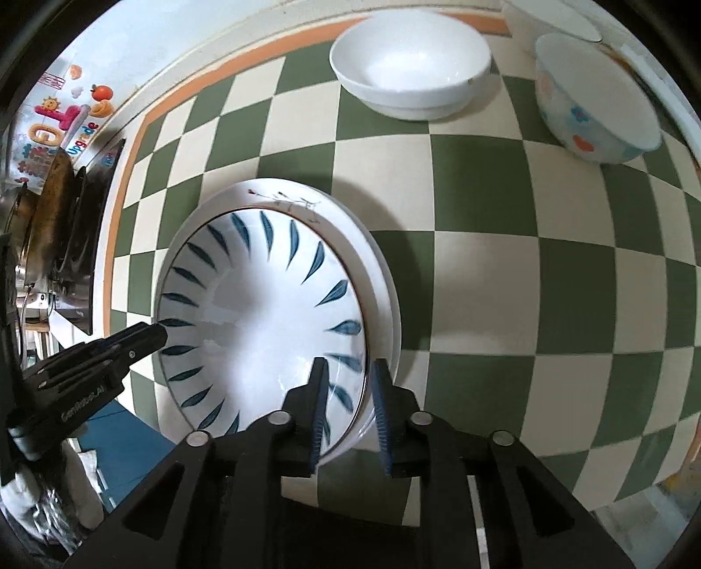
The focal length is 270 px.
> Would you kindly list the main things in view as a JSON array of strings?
["plate with leaf pattern", "white plate underneath", "plain white bowl", "bowl with colourful pattern", "partly visible white bowl", "checked table surface", "black gripper jaws", "second black gripper", "colourful wall stickers"]
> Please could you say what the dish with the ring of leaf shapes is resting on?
It is resting on top of another, wider white plate.
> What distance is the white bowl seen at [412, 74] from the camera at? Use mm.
167
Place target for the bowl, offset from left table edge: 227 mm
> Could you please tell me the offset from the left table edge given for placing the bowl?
The offset given for placing the bowl is 227 mm.
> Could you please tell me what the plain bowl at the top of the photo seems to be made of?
It seems to be made of glazed ceramic.
